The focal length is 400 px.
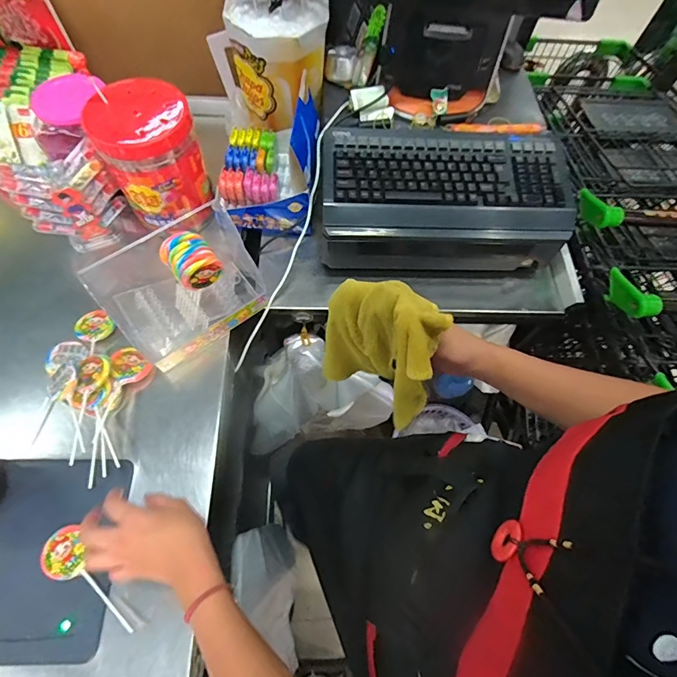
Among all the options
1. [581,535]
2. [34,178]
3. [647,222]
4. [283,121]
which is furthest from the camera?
[283,121]

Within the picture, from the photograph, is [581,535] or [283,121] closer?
[581,535]

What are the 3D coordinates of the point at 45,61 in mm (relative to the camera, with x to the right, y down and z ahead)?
(-537, -508, 732)

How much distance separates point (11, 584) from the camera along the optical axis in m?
0.500

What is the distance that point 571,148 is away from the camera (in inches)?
35.24

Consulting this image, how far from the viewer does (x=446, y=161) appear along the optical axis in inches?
25.61

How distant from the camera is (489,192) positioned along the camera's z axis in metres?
0.640

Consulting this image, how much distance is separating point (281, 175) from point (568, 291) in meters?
0.562

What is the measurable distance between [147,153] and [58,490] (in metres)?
0.497

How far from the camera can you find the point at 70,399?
58.1 centimetres

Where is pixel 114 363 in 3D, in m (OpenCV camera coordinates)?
(-0.339, 0.038, 0.610)

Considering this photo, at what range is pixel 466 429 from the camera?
47.74 inches

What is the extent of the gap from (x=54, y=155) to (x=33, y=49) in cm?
23.8

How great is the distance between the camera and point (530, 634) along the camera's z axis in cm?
19.6

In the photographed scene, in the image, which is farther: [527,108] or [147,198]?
[527,108]

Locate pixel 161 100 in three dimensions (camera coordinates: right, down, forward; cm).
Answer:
(-26.4, -35.7, 60.0)

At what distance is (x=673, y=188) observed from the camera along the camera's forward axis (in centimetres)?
77.6

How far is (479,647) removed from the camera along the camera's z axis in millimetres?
218

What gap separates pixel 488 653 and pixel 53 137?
887 millimetres

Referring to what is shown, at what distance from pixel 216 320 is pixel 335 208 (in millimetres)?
255

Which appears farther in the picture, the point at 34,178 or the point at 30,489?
the point at 34,178

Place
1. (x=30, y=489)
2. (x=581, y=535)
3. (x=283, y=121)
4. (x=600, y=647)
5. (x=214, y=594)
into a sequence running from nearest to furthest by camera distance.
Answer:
(x=600, y=647)
(x=581, y=535)
(x=214, y=594)
(x=30, y=489)
(x=283, y=121)

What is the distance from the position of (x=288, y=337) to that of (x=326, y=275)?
0.463 ft
